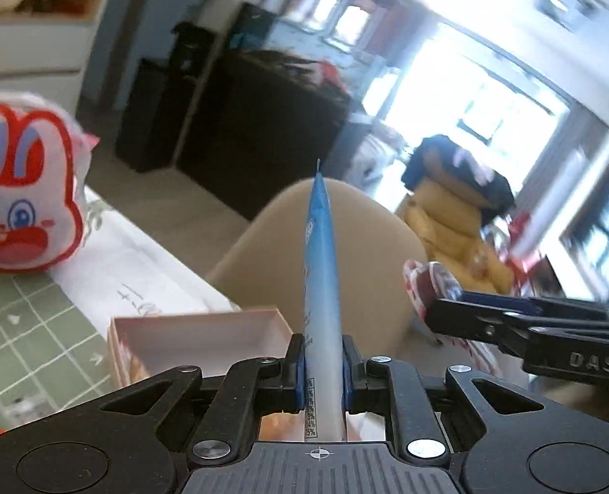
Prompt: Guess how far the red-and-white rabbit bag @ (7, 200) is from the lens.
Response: It's 29.4 cm away.

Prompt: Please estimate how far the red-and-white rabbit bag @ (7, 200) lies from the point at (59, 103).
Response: It comes to 113.2 cm.

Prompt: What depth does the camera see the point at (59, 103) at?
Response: About 109.0 cm.

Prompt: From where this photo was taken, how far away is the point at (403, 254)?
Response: Estimated at 71.5 cm.

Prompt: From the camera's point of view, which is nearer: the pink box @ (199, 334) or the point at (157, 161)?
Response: That would be the pink box @ (199, 334).

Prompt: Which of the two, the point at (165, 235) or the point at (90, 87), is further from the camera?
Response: The point at (90, 87), I'd say.

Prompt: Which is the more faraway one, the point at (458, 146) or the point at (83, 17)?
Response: Farther: the point at (458, 146)

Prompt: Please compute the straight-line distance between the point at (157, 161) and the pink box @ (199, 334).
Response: That's roughly 223.3 cm.

